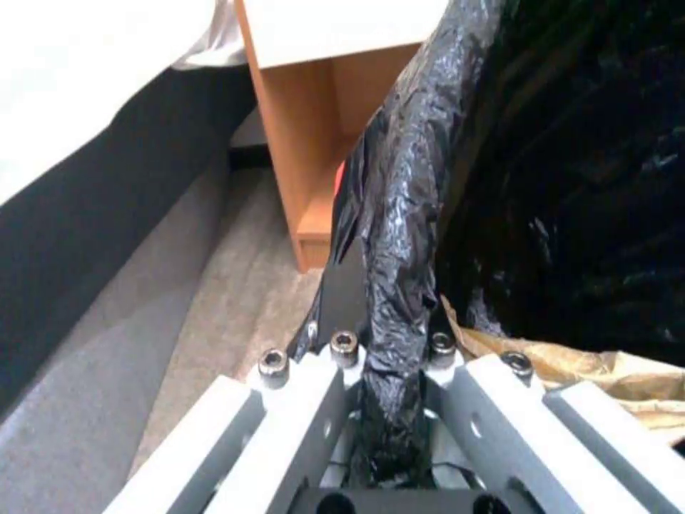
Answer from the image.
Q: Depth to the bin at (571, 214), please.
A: approx. 20.2 cm
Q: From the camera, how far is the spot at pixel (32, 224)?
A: approx. 27.4 cm
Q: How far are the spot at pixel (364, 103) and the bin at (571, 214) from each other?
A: approx. 60.3 cm
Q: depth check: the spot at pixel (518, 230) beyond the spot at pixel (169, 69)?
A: no
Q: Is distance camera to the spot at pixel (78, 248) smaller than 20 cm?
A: no
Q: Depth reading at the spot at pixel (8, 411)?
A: approx. 28.7 cm
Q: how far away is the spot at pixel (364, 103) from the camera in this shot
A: approx. 75.1 cm
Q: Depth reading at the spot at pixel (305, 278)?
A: approx. 60.7 cm
